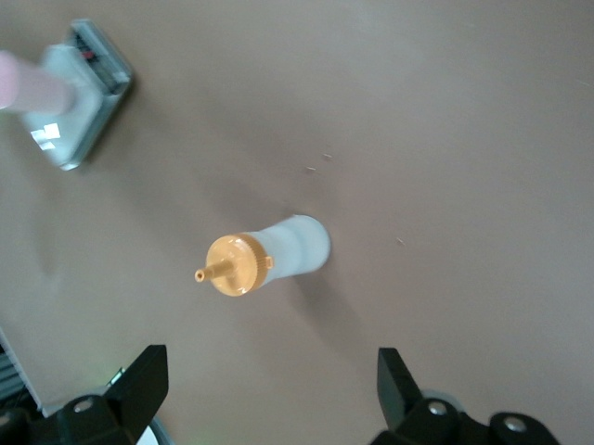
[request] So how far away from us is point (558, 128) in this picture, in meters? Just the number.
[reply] 0.332
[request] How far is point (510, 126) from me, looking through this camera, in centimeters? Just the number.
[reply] 34.7
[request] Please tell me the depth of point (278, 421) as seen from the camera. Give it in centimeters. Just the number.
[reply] 48.6
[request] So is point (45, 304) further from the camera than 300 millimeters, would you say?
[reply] yep
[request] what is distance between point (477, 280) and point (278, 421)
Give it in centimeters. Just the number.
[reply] 32.1
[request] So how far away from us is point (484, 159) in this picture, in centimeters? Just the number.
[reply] 35.9
